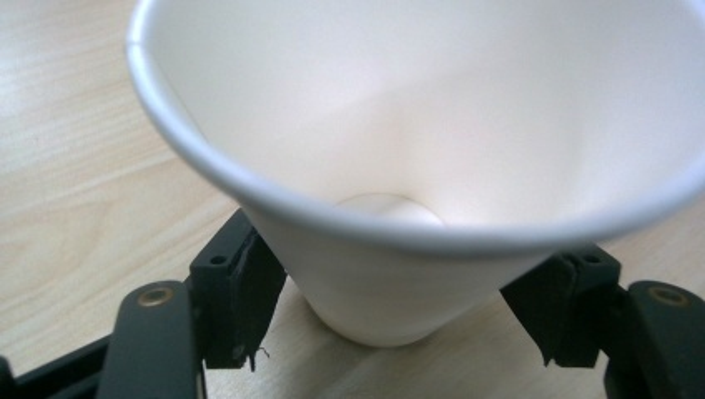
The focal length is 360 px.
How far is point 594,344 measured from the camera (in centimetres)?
7.0

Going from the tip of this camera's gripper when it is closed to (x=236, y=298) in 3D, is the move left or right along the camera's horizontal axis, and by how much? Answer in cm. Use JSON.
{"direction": "left", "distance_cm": 3.1}

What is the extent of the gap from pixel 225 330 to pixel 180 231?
3.34 inches

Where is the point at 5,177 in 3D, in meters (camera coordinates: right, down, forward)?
(-0.150, -0.010, 0.155)

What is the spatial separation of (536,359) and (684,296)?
64mm

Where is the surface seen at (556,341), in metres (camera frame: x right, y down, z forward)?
(0.040, 0.028, 0.071)

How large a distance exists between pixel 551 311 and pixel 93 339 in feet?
0.445

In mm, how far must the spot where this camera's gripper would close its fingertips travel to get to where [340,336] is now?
40

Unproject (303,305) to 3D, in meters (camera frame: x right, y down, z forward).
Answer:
(-0.017, 0.036, 0.124)

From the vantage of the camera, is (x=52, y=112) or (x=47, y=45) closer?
(x=52, y=112)

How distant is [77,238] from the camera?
5.46 inches

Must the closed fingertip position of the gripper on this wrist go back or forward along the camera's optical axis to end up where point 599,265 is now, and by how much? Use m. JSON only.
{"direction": "back", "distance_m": 0.048}

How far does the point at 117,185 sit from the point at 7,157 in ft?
0.187

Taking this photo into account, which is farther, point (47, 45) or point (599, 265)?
point (47, 45)

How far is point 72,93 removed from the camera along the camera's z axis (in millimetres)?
184

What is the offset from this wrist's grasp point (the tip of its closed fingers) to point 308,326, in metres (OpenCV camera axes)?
(-0.024, 0.035, 0.007)

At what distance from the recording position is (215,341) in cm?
7.0

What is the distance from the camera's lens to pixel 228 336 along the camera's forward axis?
0.069 metres

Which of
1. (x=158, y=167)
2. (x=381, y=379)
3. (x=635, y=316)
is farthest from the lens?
(x=158, y=167)

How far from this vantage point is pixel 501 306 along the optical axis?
0.409ft

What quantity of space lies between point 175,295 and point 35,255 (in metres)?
0.113

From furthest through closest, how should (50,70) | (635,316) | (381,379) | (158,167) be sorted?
(50,70) > (158,167) > (381,379) > (635,316)

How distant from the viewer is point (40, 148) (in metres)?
0.164

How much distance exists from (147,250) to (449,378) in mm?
117

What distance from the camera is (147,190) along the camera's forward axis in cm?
15.1

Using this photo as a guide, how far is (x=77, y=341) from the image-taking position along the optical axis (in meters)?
0.118

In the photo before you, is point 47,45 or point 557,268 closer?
point 557,268
